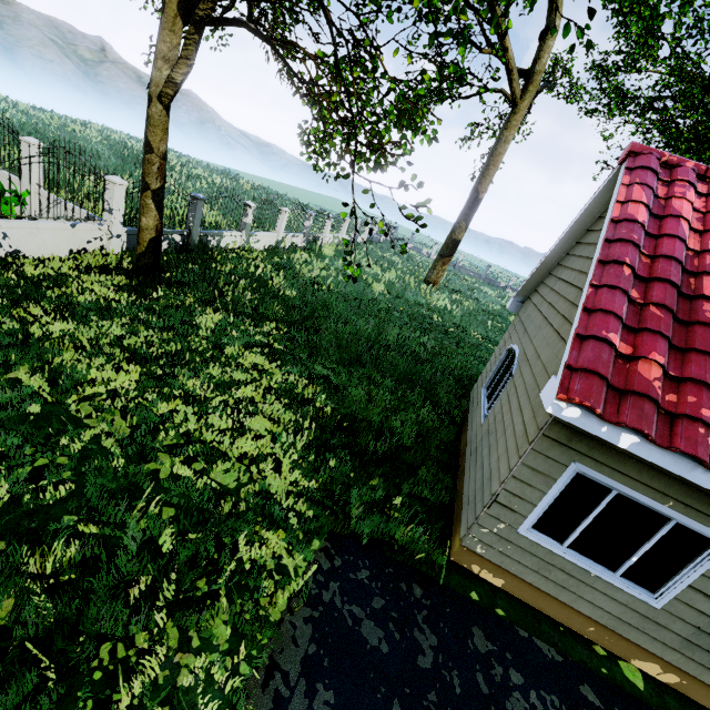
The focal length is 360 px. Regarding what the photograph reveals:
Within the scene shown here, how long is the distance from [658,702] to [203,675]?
6253 millimetres

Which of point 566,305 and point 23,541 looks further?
point 566,305

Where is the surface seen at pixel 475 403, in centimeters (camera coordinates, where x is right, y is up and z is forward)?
(320, -128, 944)

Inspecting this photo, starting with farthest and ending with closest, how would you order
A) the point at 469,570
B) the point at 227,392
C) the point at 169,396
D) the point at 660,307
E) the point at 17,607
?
the point at 227,392 > the point at 169,396 > the point at 469,570 > the point at 660,307 > the point at 17,607

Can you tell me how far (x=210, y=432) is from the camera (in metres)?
5.88

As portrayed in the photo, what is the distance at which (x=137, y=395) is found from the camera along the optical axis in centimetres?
616

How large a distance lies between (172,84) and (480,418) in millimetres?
10107

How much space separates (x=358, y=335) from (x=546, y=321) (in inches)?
235

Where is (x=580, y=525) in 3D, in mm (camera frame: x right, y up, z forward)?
(3083, -2325, 4848)

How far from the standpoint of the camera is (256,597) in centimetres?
407

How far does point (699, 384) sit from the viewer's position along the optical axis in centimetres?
396

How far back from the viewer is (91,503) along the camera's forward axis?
4.27 meters

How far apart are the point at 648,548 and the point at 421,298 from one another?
16922 mm

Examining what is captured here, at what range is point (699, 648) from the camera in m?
4.79

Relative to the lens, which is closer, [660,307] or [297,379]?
[660,307]

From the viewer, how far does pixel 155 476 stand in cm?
514

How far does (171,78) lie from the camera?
7738 mm

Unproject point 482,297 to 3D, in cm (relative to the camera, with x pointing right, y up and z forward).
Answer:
(1054, 474, 2945)

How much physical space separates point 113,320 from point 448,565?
323 inches

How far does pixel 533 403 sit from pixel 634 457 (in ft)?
4.46

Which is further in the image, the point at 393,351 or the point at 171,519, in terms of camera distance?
the point at 393,351

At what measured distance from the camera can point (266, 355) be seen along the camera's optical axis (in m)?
8.73

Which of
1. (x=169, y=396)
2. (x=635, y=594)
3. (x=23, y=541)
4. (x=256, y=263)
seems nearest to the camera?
(x=23, y=541)
